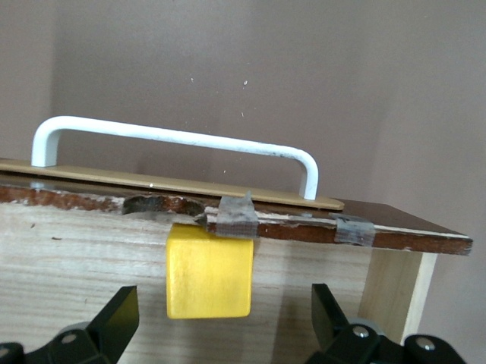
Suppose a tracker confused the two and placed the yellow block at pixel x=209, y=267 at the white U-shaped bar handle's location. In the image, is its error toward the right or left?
left
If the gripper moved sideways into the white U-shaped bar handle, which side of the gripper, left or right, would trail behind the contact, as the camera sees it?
right
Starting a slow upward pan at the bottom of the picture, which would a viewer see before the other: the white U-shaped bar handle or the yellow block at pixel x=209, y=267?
the yellow block
